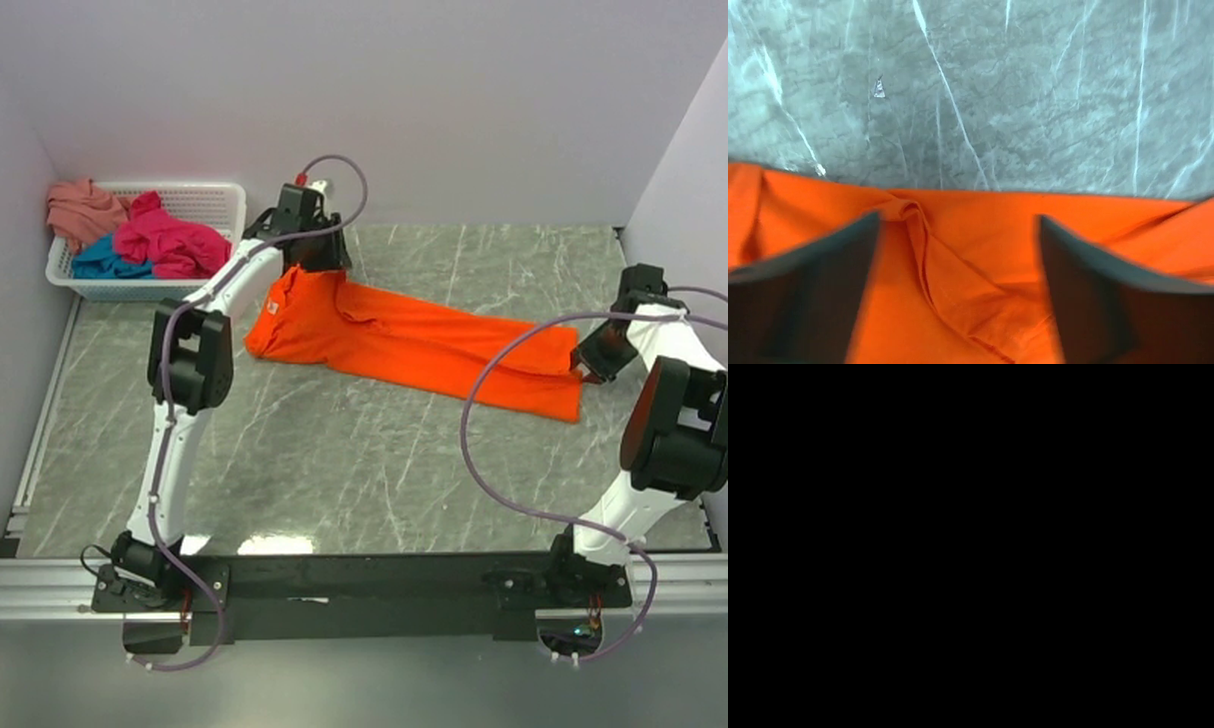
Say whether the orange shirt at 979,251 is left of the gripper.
No
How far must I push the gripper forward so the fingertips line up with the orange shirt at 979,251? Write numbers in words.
Twenty-one millimetres
